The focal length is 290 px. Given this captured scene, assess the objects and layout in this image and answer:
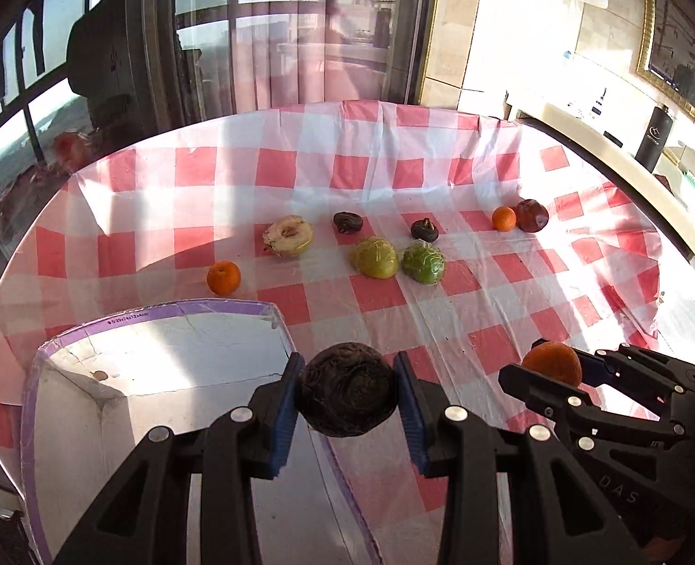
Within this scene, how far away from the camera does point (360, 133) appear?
1.214 feet

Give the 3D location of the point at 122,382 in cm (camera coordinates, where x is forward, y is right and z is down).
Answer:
(21.1, -23.0, 9.9)

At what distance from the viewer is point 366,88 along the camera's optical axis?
1.925ft

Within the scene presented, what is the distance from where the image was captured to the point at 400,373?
101 mm

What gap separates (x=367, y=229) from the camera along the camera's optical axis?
1.364ft

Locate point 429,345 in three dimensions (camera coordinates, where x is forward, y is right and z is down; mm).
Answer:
(300, 90, 69)

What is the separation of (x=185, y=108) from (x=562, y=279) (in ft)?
2.434

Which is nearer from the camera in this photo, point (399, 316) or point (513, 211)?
point (399, 316)

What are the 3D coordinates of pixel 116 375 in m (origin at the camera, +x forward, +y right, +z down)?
(0.202, -0.228, 0.089)

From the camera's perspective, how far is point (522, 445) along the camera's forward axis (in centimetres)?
6.1

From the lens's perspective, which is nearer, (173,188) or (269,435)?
(269,435)

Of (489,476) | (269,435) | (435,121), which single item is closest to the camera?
(489,476)

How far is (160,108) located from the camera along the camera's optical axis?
12.56 inches

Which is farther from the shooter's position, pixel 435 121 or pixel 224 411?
pixel 435 121

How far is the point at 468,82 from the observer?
0.459 m

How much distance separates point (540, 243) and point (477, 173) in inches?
6.97

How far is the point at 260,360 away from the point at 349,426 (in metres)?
0.167

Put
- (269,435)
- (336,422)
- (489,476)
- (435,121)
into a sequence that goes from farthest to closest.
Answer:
(435,121), (336,422), (269,435), (489,476)

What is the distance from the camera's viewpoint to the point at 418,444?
70 millimetres

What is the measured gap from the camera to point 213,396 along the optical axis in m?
0.243

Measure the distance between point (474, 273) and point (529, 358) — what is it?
260 millimetres

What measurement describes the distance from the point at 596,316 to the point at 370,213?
423 mm

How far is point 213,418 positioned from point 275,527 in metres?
0.118
